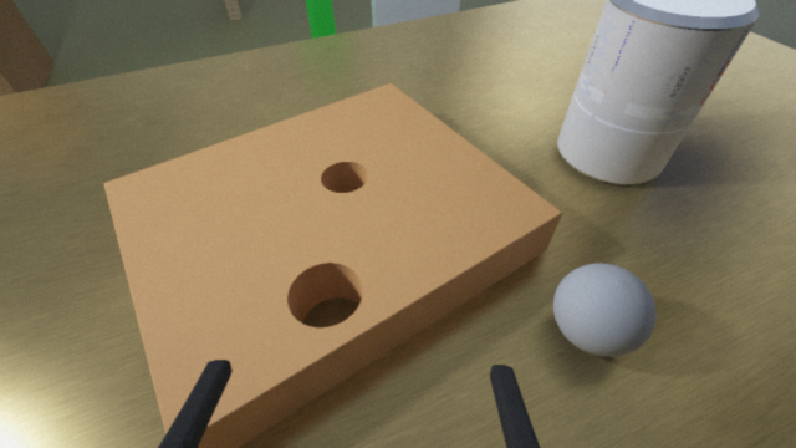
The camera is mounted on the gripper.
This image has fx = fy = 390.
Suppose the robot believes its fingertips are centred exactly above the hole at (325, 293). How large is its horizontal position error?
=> 5.7 cm
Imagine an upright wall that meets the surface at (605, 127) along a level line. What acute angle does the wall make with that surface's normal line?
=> 90°
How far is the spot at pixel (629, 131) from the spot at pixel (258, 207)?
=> 22.5 cm
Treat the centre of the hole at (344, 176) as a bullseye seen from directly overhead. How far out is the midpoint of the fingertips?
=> 13.4 cm
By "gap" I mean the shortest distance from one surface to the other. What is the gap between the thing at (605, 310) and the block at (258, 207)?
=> 2.6 cm
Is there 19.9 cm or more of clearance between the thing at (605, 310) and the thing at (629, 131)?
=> No
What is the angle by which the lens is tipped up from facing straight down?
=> 42°
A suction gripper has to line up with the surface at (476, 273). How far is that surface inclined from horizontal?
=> 89°
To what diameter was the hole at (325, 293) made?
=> 3.5 cm
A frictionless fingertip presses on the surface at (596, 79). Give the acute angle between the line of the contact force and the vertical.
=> 90°
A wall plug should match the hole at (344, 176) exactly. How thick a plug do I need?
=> 2.8 cm
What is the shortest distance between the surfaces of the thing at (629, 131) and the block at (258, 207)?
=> 6.9 cm
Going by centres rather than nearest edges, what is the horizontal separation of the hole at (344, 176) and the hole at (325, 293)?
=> 8.1 cm
